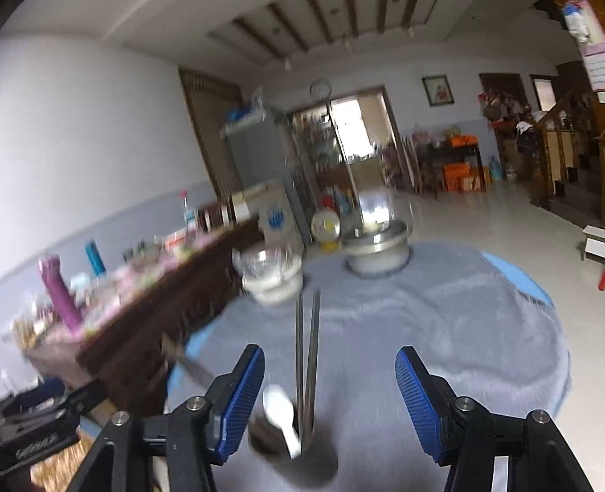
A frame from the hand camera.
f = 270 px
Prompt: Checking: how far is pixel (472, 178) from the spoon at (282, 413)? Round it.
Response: 14 ft

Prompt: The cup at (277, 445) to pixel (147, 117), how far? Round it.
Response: 8 ft

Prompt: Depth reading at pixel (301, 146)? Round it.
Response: 14 ft

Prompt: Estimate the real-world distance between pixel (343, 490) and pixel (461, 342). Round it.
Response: 1 ft

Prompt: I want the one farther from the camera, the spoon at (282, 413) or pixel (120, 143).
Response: Pixel (120, 143)

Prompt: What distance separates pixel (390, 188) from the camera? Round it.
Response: 16 ft

